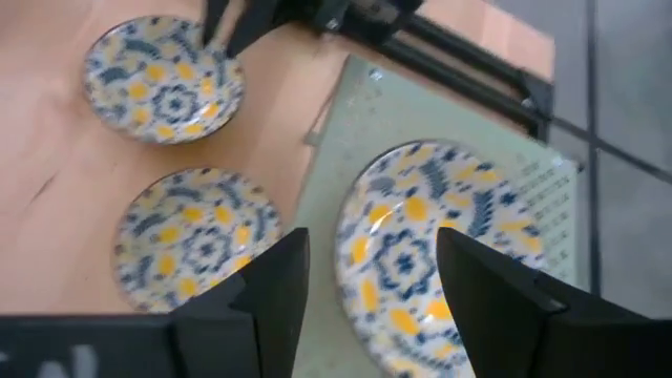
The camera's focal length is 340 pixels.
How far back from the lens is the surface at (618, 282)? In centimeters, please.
Somewhere near 158.4cm.
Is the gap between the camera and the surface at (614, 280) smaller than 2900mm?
Yep.
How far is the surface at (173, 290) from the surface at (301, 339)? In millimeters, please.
Somewhere around 143mm.
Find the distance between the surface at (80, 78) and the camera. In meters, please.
Depth: 0.314m.
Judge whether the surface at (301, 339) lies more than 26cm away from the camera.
Nope.
